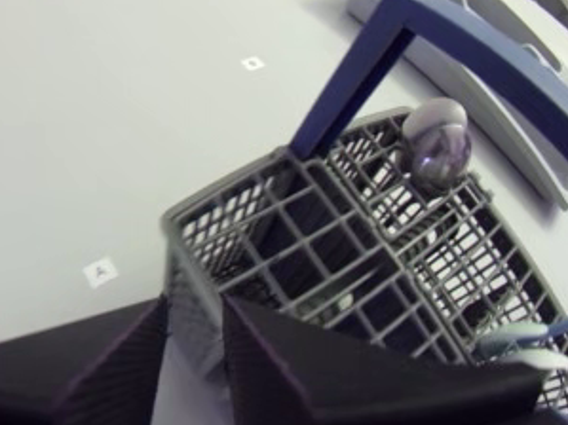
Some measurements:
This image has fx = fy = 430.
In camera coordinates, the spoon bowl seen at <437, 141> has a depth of 18.8 centimeters.
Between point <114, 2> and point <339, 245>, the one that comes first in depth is point <339, 245>.
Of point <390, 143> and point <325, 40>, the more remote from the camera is point <325, 40>.
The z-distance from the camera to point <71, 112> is 30.0 centimeters.
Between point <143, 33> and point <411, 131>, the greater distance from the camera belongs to point <143, 33>.
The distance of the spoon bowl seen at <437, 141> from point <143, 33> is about 30.1 centimeters.
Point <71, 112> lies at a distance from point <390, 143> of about 24.1 centimeters.
